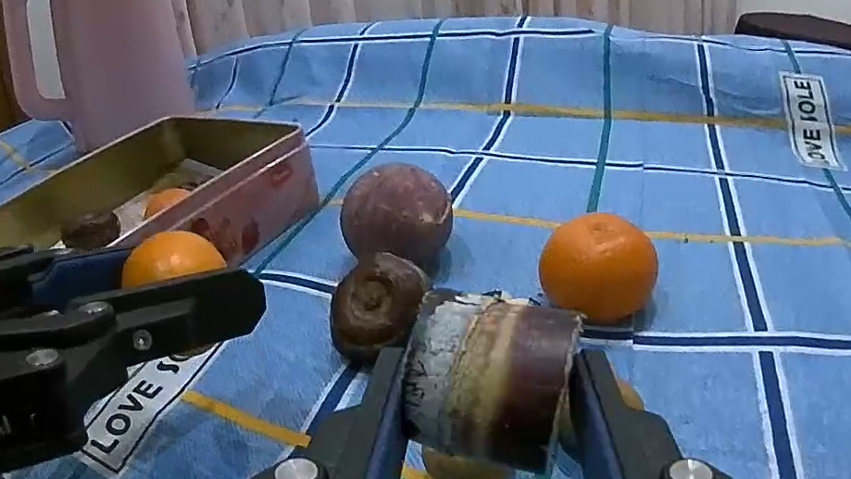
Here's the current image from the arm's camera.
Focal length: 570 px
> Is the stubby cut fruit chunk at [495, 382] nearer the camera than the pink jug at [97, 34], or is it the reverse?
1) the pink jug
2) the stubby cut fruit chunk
2
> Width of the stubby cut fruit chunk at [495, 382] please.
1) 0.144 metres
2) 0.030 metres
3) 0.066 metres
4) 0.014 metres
2
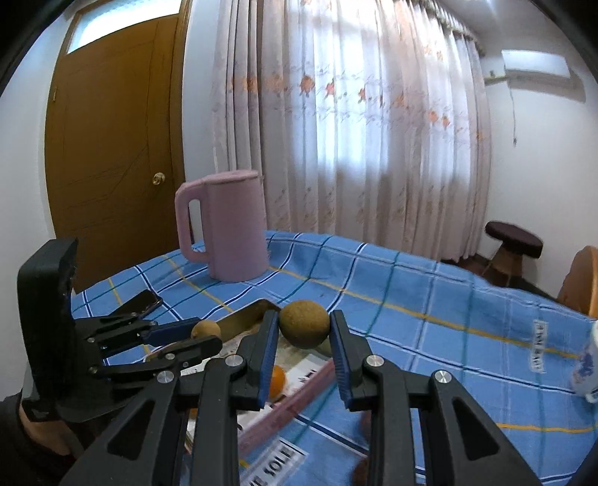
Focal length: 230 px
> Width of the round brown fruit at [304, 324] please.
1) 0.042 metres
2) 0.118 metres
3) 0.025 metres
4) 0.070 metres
3
